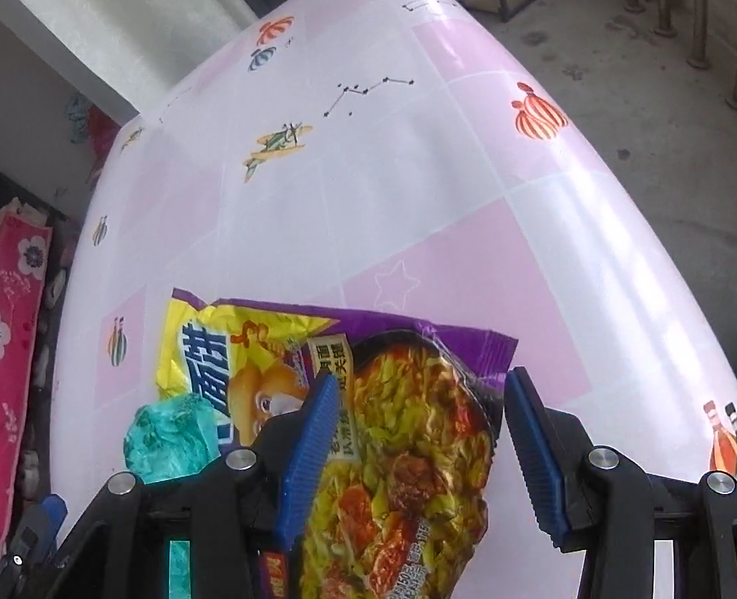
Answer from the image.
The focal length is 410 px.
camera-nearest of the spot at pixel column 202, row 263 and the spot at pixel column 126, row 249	the spot at pixel column 202, row 263
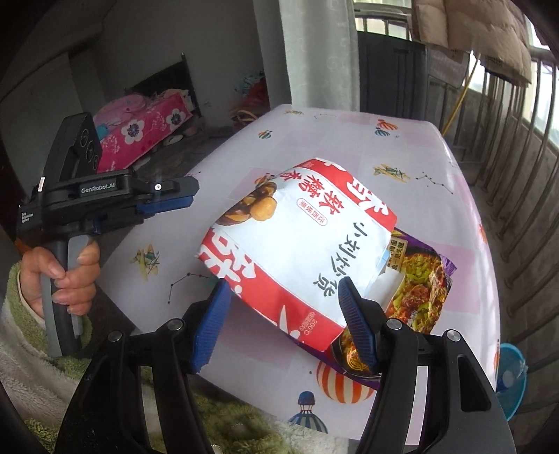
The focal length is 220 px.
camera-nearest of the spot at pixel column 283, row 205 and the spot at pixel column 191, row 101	the spot at pixel column 283, row 205
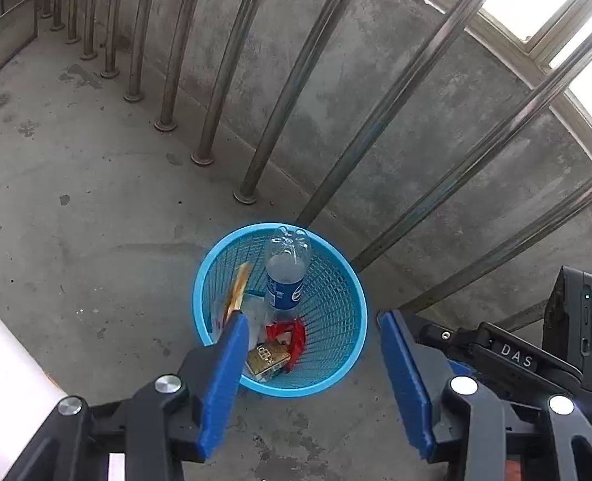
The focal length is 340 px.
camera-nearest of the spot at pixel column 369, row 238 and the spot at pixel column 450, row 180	the spot at pixel column 450, row 180
